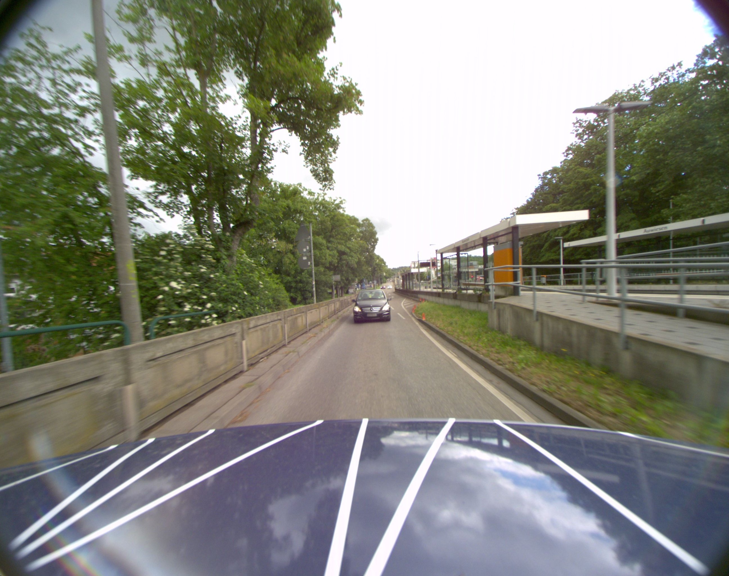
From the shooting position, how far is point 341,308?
1770 centimetres

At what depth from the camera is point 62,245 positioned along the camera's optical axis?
24.2 feet

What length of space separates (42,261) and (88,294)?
1.23m

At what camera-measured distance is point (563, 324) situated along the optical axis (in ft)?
15.8

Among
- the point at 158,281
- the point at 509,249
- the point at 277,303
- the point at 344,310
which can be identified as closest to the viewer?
the point at 158,281

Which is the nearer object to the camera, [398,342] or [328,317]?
[398,342]

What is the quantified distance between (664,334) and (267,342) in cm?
690

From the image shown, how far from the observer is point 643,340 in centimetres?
359

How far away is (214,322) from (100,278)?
3.40 meters

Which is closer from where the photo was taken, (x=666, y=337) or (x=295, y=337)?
(x=666, y=337)

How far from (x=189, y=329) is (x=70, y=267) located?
371cm

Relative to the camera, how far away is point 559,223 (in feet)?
27.0

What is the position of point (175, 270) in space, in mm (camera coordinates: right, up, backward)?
(-5576, 609, -7500)

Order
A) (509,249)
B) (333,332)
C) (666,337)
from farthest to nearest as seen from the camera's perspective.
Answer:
(333,332) → (509,249) → (666,337)

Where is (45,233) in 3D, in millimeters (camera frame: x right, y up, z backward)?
(-8019, 1434, -6398)

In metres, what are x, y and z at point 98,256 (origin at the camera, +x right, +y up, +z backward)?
(-8.25, 1.07, -7.90)

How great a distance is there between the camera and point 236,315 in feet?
28.1

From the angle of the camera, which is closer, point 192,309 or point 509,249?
point 192,309

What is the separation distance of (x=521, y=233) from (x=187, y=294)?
11.0 meters

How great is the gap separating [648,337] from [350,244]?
30098mm

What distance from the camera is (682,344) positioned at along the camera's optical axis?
135 inches

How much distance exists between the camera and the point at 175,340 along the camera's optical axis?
703cm

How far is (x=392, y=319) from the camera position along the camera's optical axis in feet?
47.0
